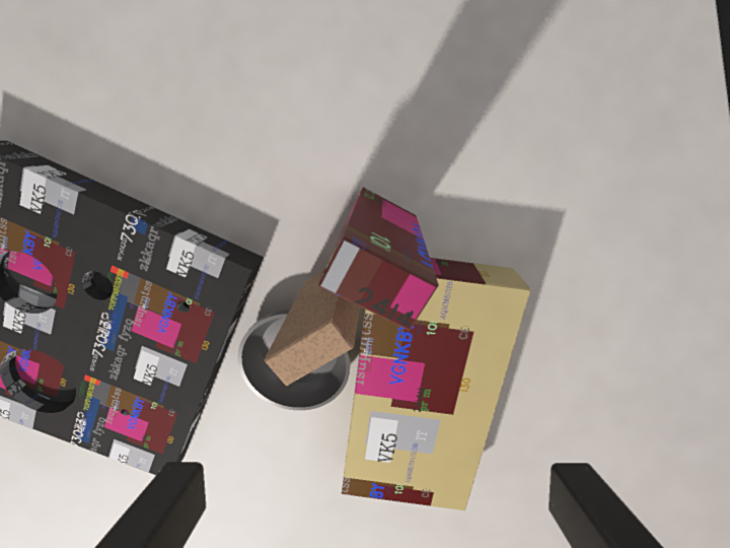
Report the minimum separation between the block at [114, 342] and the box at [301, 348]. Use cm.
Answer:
2.8 cm.
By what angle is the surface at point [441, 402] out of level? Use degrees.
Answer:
0°.
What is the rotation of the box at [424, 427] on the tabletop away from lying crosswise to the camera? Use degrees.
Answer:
83°.
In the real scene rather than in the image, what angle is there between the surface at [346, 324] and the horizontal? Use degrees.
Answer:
90°.
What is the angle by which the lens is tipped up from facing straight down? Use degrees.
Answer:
21°.
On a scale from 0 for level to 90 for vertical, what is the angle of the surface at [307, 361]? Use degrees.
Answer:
0°.
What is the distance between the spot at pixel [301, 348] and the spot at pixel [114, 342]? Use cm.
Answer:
14.9 cm.
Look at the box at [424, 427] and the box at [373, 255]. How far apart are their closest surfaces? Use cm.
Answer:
0.6 cm.
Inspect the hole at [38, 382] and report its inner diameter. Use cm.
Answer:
4.8 cm.
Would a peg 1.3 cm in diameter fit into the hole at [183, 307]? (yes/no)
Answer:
No.
